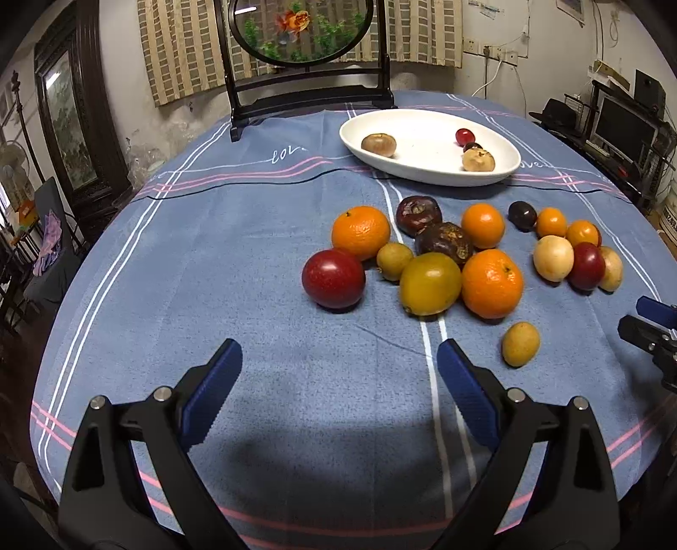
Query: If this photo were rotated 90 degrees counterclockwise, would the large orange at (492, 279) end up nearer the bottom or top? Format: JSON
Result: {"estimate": "top"}
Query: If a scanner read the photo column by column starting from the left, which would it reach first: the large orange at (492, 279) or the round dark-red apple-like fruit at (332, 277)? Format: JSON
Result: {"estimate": "the round dark-red apple-like fruit"}
